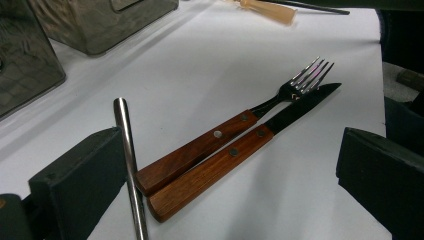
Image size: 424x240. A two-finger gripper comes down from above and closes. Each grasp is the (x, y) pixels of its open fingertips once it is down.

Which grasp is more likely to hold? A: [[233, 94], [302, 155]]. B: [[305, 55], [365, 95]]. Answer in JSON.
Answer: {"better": "A", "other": "misses"}

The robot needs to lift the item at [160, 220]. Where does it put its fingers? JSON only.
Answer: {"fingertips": [[240, 104], [287, 146]]}

